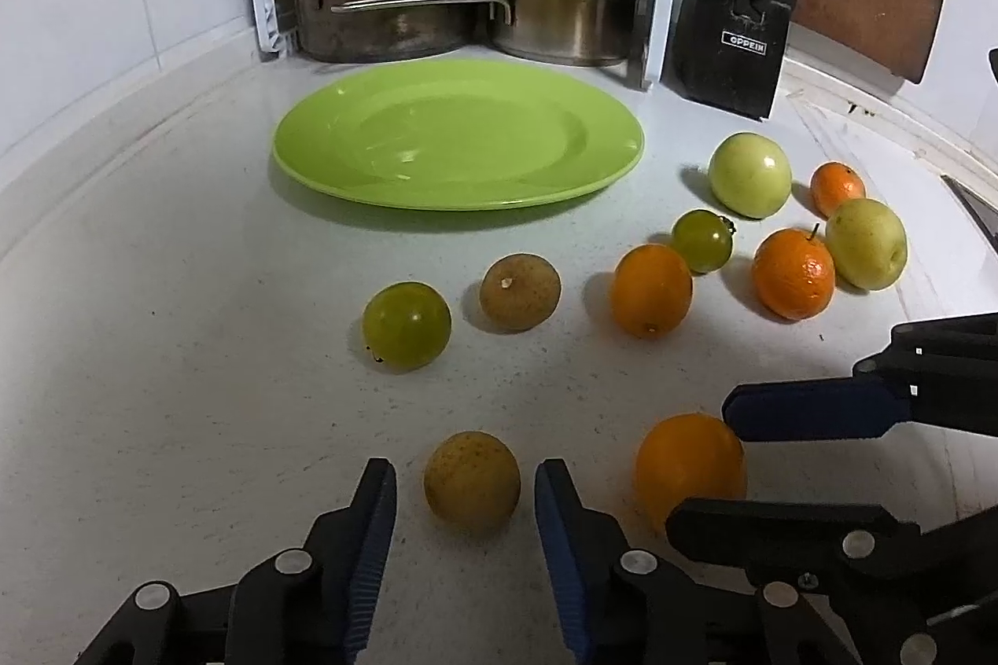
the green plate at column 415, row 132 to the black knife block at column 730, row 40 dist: 29.2 centimetres.
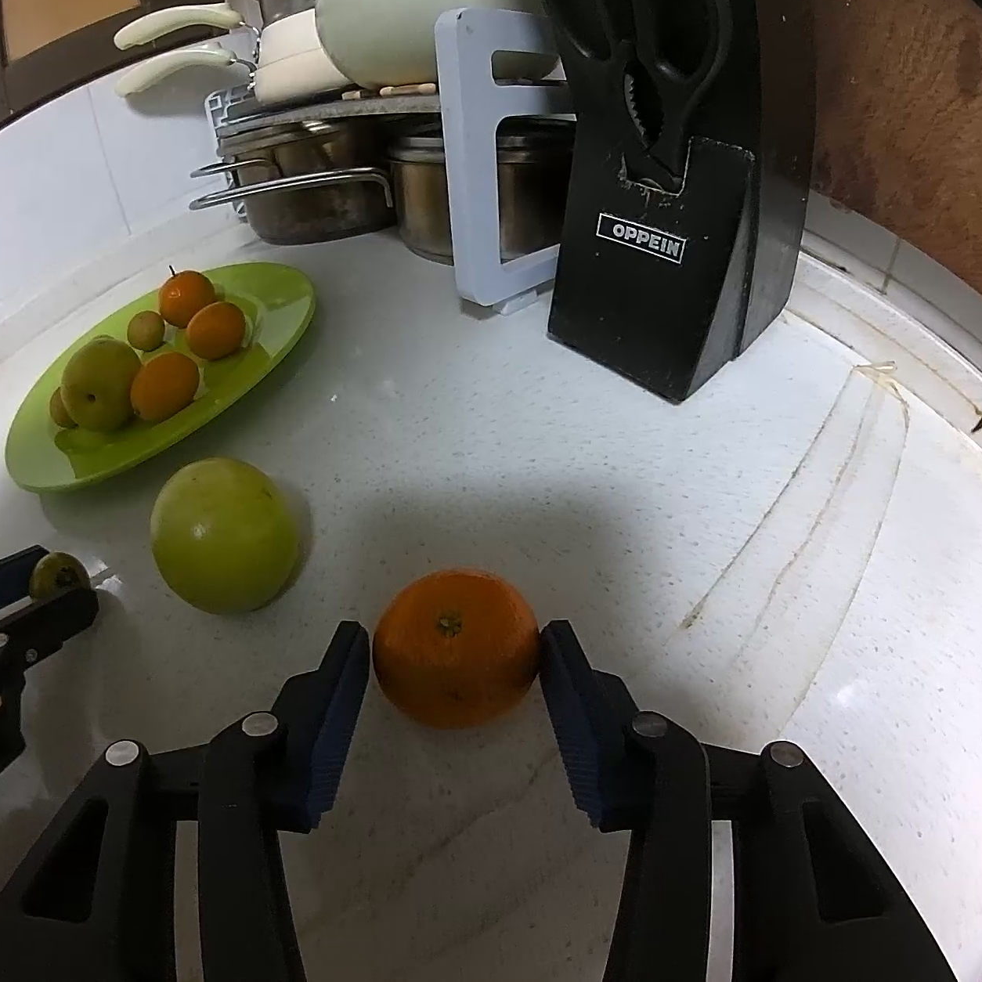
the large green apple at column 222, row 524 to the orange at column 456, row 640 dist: 7.4 centimetres.
